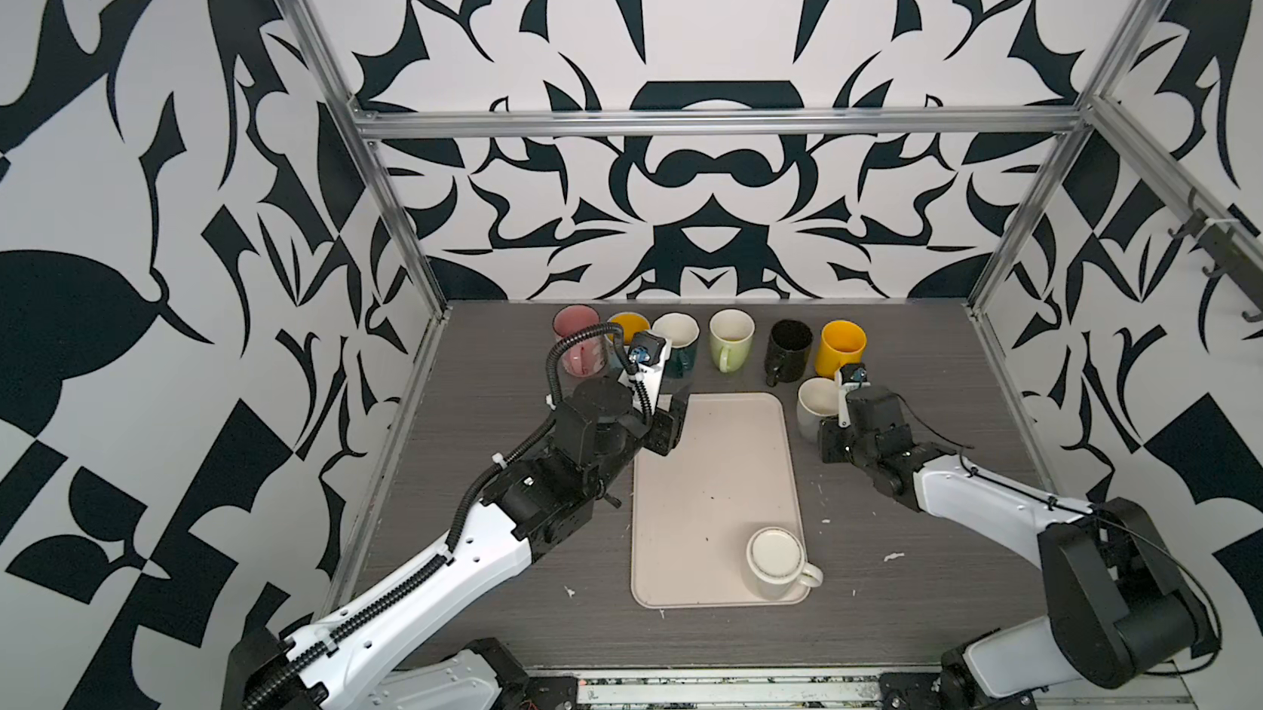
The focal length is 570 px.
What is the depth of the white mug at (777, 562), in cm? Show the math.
Edge pixels: (750, 581), (804, 544)
Actual span ~ 9.3 cm
Span in the image = sqrt((804 - 750)**2 + (581 - 544)**2) = 65 px
Distance = focal length * actual span / span in the image = 570 * 9.3 / 65 = 81.6 cm
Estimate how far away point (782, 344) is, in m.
1.039
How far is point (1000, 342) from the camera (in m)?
1.224
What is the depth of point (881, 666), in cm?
78.8
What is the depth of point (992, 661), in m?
0.616
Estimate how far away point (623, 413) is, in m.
0.531
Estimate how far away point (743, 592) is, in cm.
85.1
